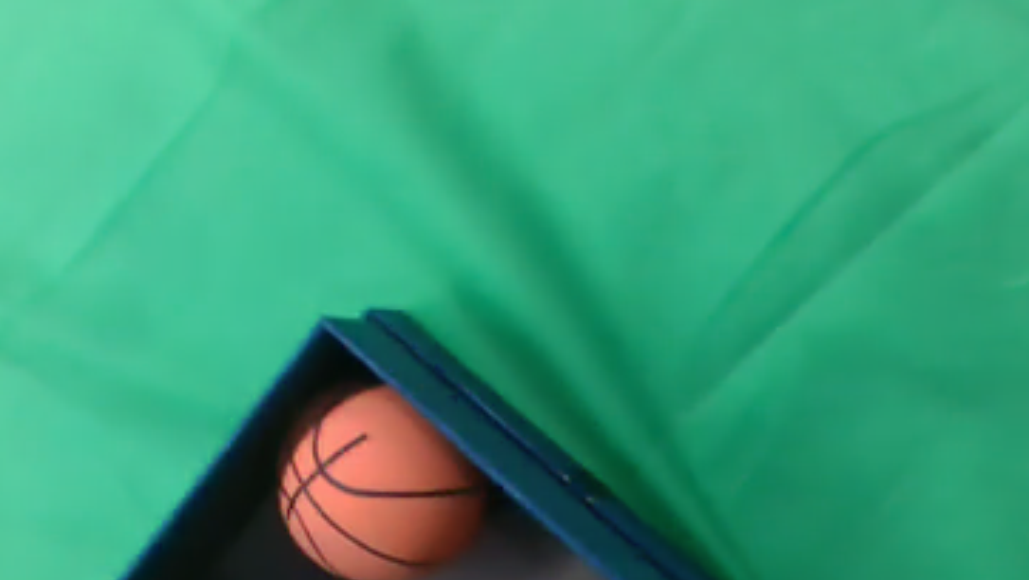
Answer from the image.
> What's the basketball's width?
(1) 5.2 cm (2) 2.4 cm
(1)
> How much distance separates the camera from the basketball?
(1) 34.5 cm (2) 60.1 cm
(1)
